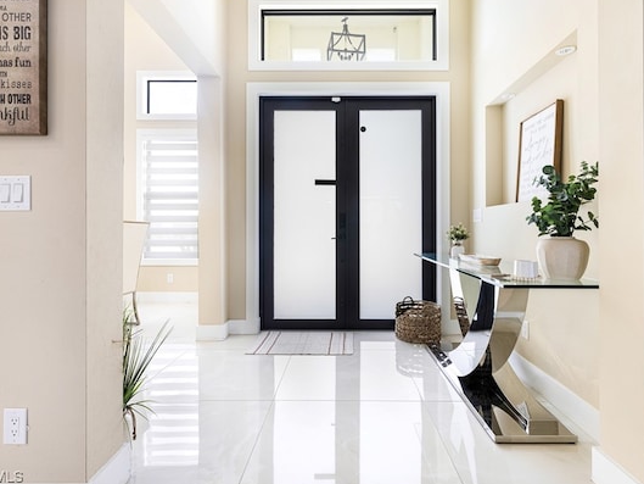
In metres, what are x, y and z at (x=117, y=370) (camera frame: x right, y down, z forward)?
(-0.85, 0.53, 1.79)

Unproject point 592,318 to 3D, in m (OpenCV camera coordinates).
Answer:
(1.40, 0.40, 2.16)

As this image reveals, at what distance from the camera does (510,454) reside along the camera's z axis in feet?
6.38

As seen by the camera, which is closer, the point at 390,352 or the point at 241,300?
the point at 390,352

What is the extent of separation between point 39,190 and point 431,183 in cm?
360

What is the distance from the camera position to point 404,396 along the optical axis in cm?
264

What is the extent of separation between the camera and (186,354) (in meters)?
3.68

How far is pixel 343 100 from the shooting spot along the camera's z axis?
14.4 feet

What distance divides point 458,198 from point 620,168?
9.04 feet

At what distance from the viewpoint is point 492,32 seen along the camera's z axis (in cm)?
360

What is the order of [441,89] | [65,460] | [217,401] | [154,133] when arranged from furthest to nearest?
[154,133], [441,89], [217,401], [65,460]

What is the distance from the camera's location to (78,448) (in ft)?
5.07

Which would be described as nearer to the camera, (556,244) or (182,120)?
(556,244)

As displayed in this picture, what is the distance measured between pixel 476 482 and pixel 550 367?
1142 millimetres

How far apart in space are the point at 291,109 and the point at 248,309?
6.95 feet

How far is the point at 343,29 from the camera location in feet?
14.6

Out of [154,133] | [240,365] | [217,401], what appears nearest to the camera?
[217,401]

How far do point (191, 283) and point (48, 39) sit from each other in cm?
489

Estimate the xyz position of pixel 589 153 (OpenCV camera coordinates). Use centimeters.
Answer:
(140, -46, 218)

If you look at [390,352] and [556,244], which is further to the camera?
[390,352]

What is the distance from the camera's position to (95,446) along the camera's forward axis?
5.26 feet

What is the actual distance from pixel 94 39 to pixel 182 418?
191 centimetres

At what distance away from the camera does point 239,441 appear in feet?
6.90
